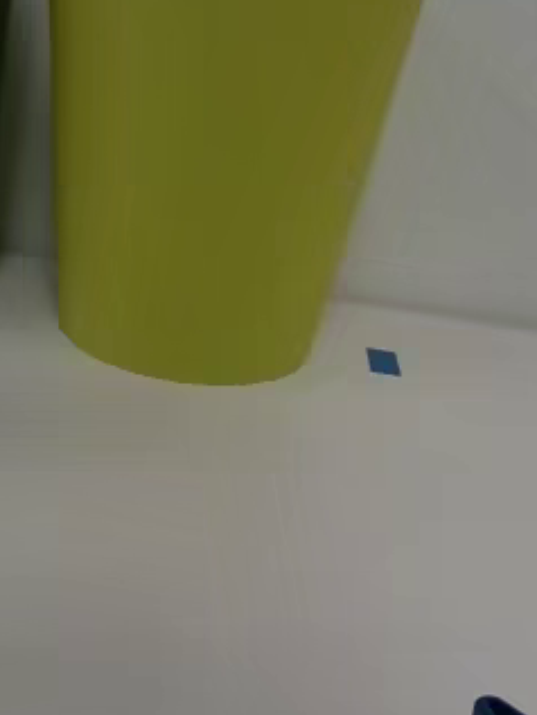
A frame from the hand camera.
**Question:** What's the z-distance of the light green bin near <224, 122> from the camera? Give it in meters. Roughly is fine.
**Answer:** about 0.43 meters

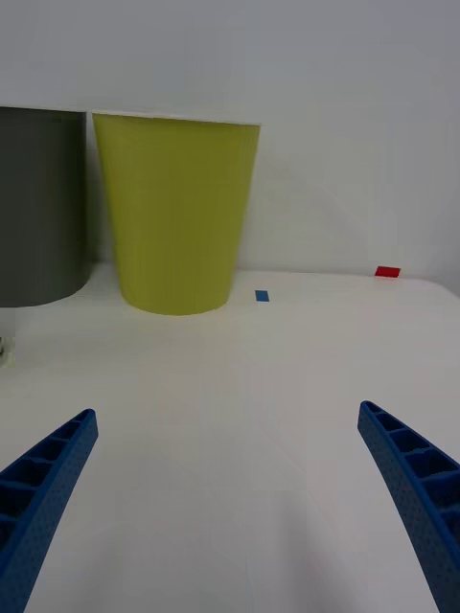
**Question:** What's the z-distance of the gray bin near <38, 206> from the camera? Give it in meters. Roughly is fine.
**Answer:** about 0.43 meters

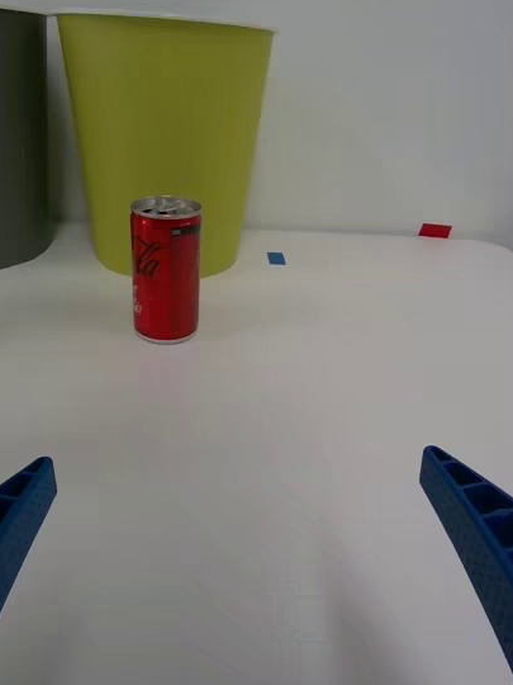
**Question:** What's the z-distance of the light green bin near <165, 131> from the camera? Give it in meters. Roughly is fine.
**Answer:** about 0.41 meters

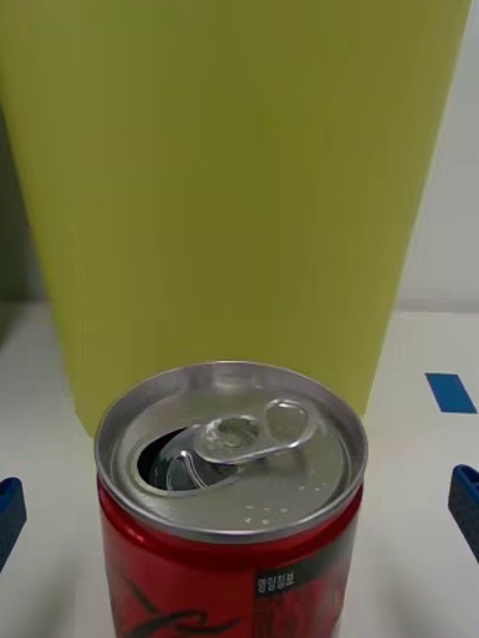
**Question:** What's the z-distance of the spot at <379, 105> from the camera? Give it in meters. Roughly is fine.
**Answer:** about 0.19 meters

